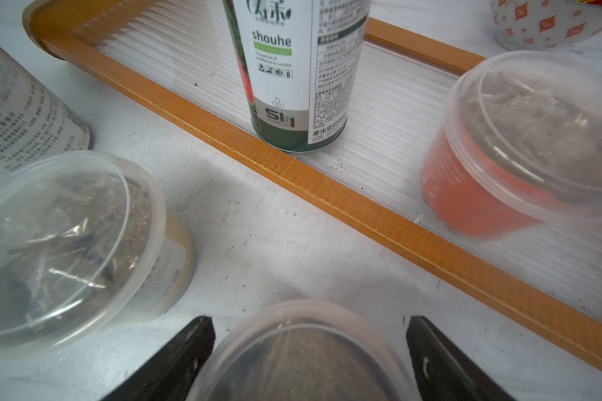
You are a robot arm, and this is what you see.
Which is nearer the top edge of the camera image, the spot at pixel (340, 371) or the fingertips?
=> The fingertips are nearer the top of the camera image than the spot at pixel (340, 371).
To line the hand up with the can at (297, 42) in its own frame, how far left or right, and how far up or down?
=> It's 0.3 in to the left and 4.0 in up in the gripper's frame.
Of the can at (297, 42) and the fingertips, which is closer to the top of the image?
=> The can at (297, 42) is closer to the top edge than the fingertips.
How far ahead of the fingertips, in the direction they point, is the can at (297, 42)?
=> 2.2 in along the approach axis.
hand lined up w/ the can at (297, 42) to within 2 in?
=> nope
